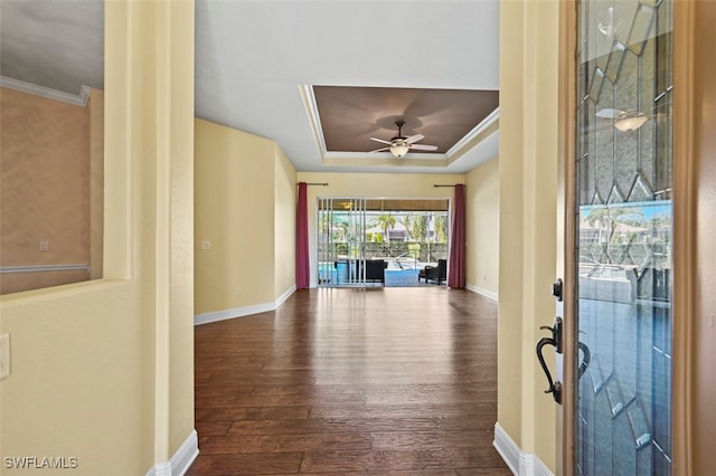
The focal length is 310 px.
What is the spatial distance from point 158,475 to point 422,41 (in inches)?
128

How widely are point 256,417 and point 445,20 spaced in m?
3.08

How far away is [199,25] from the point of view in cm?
234

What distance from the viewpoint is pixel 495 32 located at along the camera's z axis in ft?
7.82

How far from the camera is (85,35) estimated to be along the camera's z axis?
2801mm

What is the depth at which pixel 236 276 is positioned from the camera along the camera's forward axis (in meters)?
4.73

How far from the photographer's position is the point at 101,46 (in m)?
2.97

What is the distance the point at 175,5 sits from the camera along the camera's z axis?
1608 millimetres

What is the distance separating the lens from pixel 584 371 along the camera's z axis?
1079 mm

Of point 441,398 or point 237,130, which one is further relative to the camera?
point 237,130

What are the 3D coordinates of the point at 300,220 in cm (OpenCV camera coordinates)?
(-134, -40, 725)

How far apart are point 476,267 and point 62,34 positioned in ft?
23.5

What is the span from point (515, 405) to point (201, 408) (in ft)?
6.52

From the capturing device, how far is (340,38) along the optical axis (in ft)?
8.17

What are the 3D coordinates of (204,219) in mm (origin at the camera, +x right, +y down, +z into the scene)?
(-2187, -262, 4449)

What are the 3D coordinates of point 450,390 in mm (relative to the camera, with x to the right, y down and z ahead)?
(718, 1187, 2434)

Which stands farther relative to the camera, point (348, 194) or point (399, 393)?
point (348, 194)

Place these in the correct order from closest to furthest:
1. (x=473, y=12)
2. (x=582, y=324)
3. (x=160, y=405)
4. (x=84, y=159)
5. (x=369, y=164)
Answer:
1. (x=582, y=324)
2. (x=160, y=405)
3. (x=473, y=12)
4. (x=84, y=159)
5. (x=369, y=164)

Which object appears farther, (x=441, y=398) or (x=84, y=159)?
(x=84, y=159)

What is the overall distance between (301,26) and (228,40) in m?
0.64

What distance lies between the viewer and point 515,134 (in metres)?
1.60

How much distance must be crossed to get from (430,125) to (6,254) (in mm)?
5660

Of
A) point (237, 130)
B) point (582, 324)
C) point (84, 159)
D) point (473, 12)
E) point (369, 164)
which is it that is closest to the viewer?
point (582, 324)
